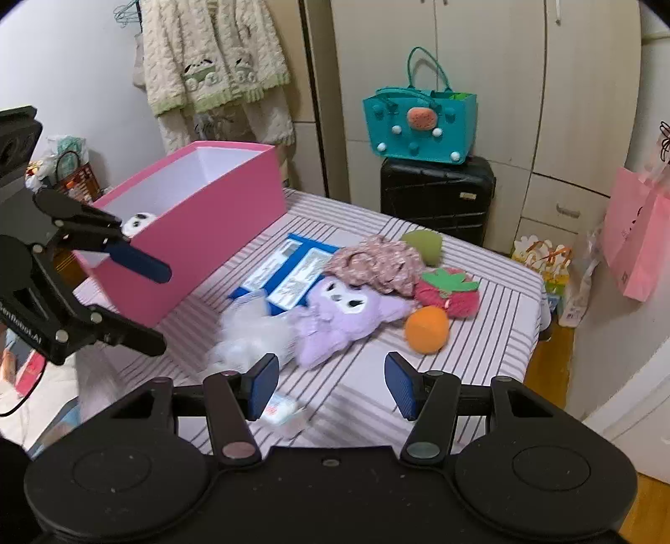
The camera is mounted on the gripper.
distance the spot at pixel x=582, y=319 to the purple plush at x=344, y=314:
1.15 meters
pink box position in the image:
x=210, y=239
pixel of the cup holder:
not in the image
